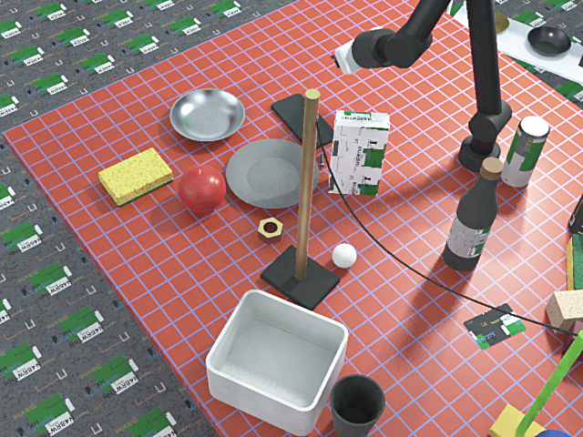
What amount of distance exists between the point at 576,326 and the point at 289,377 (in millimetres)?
437

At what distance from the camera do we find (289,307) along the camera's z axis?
1111 millimetres

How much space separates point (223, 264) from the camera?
1.251 meters

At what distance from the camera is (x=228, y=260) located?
1.256 m

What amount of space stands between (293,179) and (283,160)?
0.049 meters

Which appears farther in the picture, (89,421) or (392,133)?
(89,421)

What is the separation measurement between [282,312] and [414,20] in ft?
1.631

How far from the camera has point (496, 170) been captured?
108.5 cm

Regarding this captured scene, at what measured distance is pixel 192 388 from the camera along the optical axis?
1.114 m

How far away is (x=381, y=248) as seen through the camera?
128.0cm

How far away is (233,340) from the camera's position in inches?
44.78

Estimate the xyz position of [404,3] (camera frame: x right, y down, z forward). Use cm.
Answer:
(25.5, -48.4, 170.1)

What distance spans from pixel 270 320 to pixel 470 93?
67.0 cm

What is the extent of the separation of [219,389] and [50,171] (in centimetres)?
55.0

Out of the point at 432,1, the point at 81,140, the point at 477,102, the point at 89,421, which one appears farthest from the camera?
the point at 89,421

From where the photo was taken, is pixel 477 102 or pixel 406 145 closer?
pixel 477 102

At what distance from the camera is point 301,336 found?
45.64 inches

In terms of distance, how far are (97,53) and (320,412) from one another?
6.196ft

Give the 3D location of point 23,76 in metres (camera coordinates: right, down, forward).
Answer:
(-0.897, -0.474, 2.534)

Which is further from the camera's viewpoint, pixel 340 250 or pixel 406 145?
pixel 406 145

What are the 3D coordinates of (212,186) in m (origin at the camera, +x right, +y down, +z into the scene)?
(-0.132, -0.054, 1.267)

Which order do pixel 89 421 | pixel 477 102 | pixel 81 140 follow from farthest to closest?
pixel 89 421
pixel 81 140
pixel 477 102

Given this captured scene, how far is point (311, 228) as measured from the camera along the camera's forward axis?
4.270 ft
